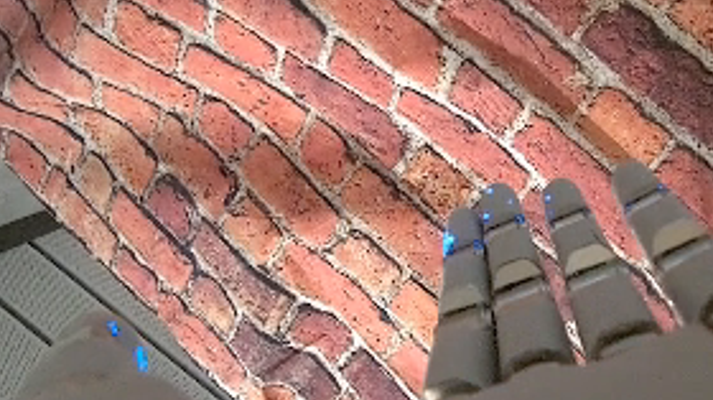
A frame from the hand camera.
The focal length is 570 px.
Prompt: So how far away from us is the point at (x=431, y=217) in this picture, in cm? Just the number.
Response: 71.1

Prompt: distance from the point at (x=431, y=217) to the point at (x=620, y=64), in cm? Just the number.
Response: 27.7

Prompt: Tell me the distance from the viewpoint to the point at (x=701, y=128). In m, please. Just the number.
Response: 0.545

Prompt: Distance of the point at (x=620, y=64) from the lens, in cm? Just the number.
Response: 56.3

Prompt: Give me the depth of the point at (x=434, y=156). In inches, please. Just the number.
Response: 28.1

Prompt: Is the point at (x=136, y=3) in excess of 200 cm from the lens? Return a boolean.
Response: False

